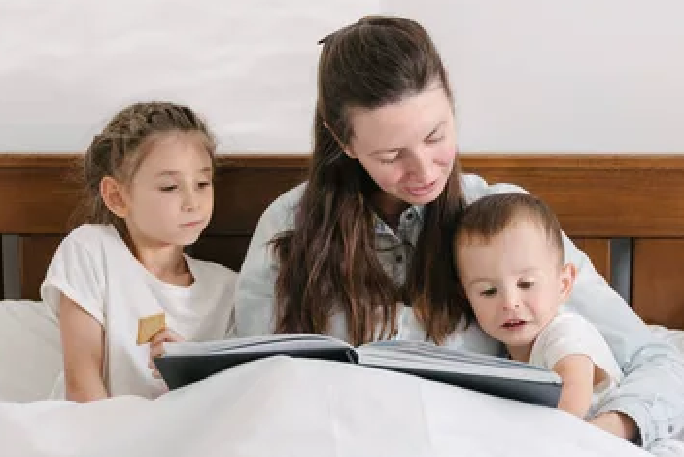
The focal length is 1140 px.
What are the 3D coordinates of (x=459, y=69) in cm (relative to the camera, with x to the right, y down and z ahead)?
(20, -27, 194)

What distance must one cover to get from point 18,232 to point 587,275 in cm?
94

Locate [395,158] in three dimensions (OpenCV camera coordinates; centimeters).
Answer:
(7, -9, 152)

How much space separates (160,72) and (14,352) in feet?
1.74

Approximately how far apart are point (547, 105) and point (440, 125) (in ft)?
1.59

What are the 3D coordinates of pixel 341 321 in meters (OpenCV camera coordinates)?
(0.00, 0.13, 1.64)

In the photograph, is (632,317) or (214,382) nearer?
(214,382)

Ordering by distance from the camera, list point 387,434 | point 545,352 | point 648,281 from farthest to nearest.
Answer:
point 648,281 → point 545,352 → point 387,434

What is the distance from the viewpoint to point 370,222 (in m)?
1.66

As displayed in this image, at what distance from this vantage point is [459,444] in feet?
3.84

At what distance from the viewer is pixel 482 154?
1878 mm

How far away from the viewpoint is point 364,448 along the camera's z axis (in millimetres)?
1145

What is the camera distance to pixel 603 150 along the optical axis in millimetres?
1934

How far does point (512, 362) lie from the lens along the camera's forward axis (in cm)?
128

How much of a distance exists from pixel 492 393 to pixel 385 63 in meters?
0.47

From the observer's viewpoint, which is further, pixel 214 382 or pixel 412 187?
pixel 412 187

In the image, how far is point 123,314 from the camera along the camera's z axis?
1.76 m

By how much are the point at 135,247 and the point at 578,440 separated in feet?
2.80

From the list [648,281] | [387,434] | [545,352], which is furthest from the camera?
[648,281]

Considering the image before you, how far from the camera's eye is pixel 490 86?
1935 millimetres

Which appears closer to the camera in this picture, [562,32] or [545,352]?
[545,352]

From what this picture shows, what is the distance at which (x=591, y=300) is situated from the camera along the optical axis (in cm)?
164

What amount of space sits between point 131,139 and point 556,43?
28.7 inches
